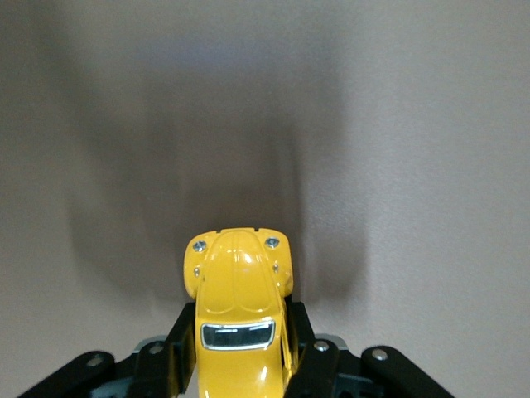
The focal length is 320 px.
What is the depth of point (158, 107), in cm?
14.8
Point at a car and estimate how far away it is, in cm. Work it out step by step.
Pixel: (238, 269)
Edges: (195, 314), (285, 312)
Size in the image = √((285 − 195)² + (314 − 312)²) = 90 px
True size ≈ 3.5 cm
Depth = focal length × true size / size in the image = 320 × 3.5 / 90 = 12.4 cm
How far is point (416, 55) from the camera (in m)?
0.135
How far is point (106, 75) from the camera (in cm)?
14.6
